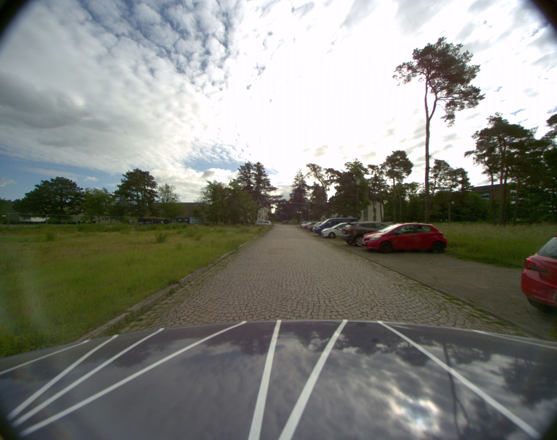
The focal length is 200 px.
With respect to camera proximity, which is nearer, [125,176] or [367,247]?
[367,247]

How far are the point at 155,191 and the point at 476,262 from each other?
76.9 metres

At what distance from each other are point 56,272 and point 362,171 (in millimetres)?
59229

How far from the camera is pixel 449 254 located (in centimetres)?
931

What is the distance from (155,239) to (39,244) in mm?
5960

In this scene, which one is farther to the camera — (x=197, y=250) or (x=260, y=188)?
(x=260, y=188)

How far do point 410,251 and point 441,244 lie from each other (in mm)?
1645

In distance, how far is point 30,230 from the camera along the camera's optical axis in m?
16.8

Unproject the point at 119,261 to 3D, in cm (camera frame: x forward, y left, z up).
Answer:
(742, 607, -148)

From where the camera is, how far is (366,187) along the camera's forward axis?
175 feet

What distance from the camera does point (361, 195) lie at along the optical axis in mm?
52742

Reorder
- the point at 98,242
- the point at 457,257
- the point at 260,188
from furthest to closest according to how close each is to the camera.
1. the point at 260,188
2. the point at 98,242
3. the point at 457,257

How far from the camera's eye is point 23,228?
19094 millimetres

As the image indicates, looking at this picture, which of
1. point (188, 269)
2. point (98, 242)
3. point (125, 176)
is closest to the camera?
point (188, 269)

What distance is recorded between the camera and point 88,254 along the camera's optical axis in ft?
29.6

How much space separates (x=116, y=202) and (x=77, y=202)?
63.5ft

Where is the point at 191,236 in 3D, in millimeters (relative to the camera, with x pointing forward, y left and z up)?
(17425, 7845, -1229)

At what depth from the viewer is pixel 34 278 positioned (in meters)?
5.06

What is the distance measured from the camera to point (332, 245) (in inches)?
557

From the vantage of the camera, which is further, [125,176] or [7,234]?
[125,176]

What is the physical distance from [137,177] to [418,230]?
80.3m

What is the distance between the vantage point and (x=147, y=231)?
2267 cm

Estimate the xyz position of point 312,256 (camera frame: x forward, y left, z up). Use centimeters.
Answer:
(910, -155, -161)
